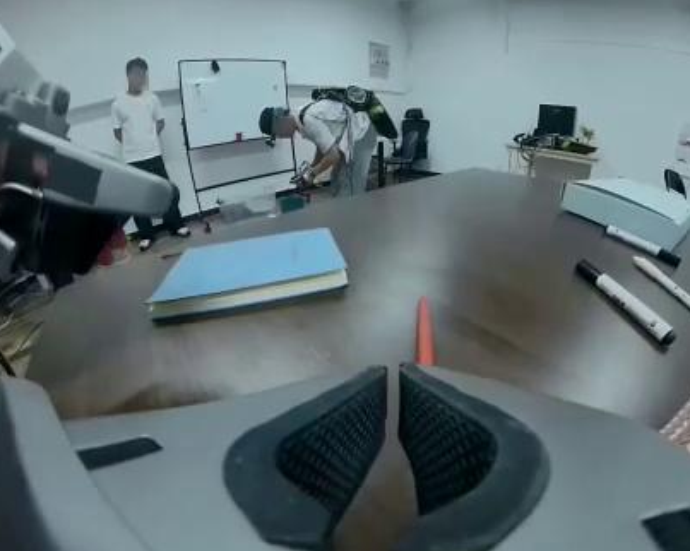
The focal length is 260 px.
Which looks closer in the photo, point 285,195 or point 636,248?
point 636,248

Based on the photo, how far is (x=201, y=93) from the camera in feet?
7.471

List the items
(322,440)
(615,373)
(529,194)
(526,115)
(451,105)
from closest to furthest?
(322,440), (615,373), (529,194), (526,115), (451,105)

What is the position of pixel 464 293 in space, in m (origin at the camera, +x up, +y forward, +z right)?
(-0.021, 0.246, 0.121)

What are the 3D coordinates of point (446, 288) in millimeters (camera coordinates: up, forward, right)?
(-15, 259, 105)

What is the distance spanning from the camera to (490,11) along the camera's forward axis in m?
2.117

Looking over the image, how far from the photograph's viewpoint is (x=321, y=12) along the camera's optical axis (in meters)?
2.483

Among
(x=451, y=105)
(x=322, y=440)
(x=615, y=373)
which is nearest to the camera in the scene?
(x=322, y=440)

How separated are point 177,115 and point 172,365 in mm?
3263

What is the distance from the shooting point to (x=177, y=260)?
36.1cm

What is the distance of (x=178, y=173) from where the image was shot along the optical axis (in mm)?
2638

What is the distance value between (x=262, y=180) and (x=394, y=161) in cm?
183.7

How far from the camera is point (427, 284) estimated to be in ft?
0.876

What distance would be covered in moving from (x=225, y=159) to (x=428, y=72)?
11.388 feet

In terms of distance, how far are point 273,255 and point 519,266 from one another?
0.305 meters

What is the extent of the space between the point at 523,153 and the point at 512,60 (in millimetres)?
1608

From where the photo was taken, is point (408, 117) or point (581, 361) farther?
point (408, 117)

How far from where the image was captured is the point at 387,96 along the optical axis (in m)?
3.702

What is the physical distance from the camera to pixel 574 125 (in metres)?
1.817

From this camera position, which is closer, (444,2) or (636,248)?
(636,248)

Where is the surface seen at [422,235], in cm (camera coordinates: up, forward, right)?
(5.9, 37.1, 11.5)

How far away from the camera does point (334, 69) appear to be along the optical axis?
3017mm

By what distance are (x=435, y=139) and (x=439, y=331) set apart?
4487 mm
